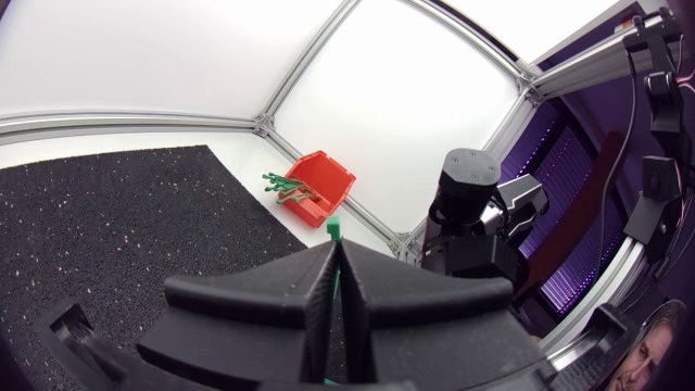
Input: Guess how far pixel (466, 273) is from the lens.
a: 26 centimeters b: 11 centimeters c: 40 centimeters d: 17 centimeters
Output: d: 17 centimeters
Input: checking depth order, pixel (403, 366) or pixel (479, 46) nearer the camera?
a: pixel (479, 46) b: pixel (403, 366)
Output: b: pixel (403, 366)
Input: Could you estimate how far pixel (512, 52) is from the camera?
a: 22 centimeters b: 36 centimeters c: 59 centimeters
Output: c: 59 centimeters
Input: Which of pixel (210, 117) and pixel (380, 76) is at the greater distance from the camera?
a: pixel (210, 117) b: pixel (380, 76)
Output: b: pixel (380, 76)
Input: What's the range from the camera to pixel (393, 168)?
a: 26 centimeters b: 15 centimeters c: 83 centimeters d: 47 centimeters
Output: c: 83 centimeters
